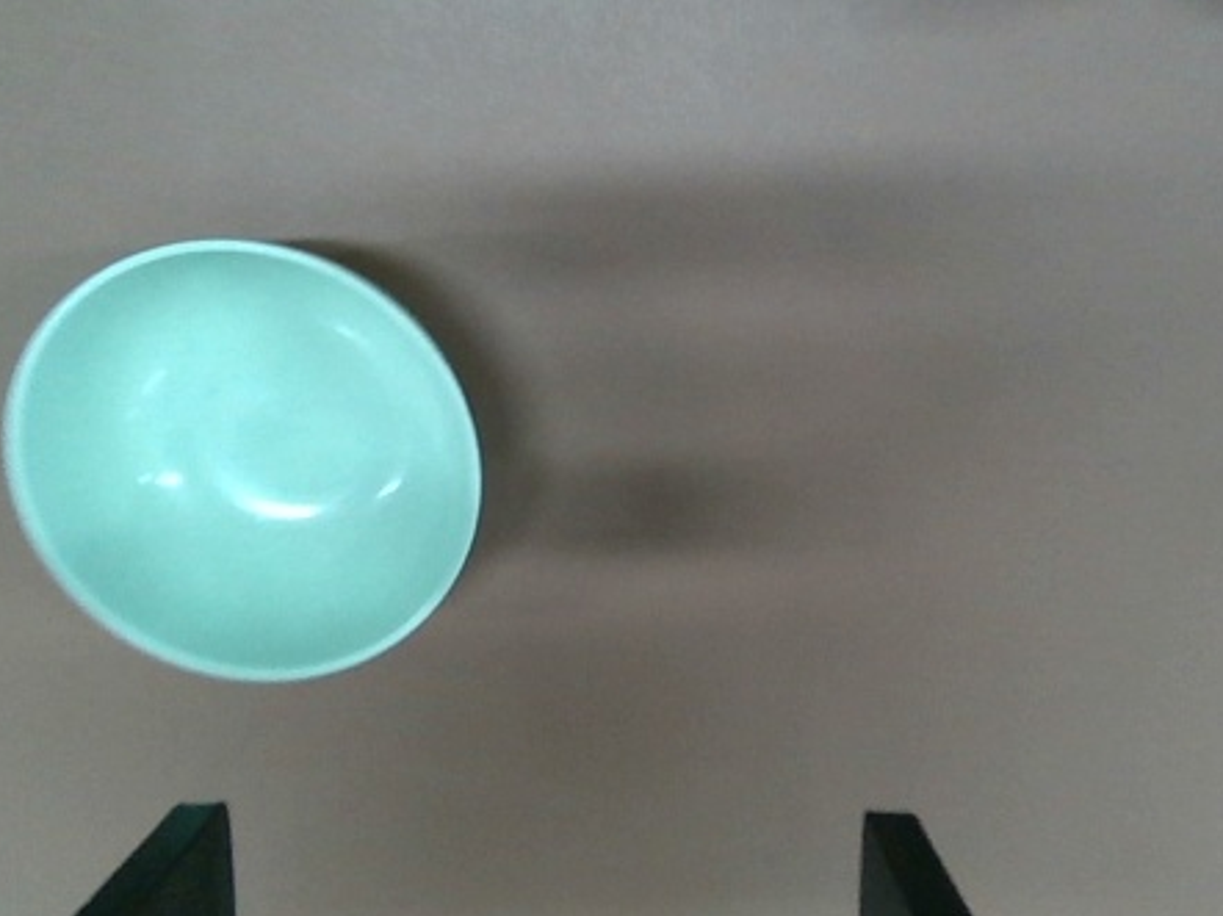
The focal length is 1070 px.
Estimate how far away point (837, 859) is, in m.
0.416
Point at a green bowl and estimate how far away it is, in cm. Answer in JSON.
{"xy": [242, 441], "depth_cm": 35.2}
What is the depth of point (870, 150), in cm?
32.7
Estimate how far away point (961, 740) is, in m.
0.398
